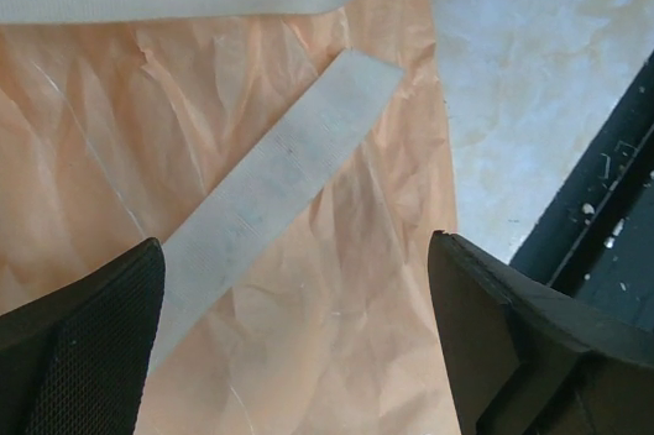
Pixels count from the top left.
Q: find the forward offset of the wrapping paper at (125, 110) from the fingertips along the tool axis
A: About 0.036m, forward only.
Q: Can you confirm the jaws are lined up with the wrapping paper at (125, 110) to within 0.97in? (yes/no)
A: no
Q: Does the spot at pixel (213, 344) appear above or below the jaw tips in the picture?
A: In the picture, the spot at pixel (213, 344) is below the jaw tips.
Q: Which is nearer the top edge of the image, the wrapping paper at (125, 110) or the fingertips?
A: The wrapping paper at (125, 110) is closer to the top edge than the fingertips.
